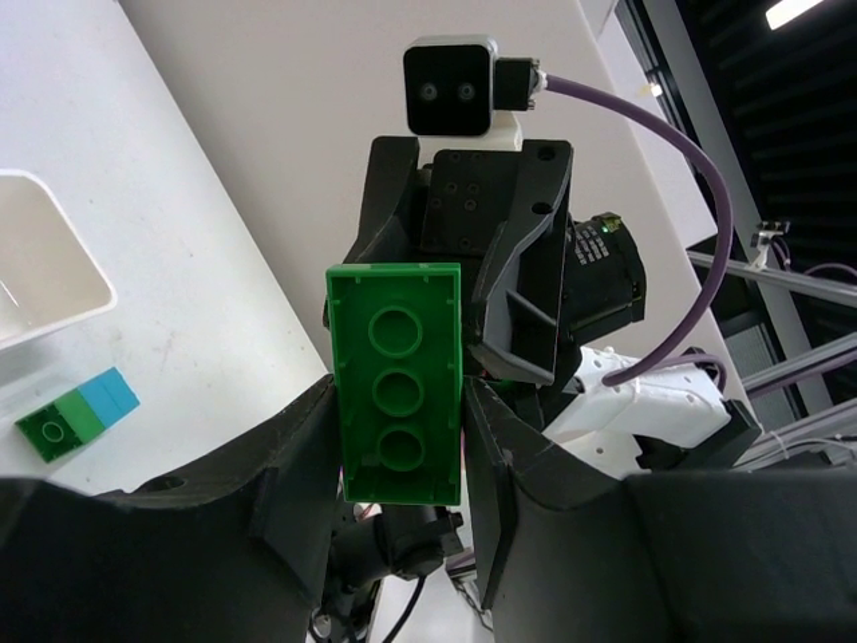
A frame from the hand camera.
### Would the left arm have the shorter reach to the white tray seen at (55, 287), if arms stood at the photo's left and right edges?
yes

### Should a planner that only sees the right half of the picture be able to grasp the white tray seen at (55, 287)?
no

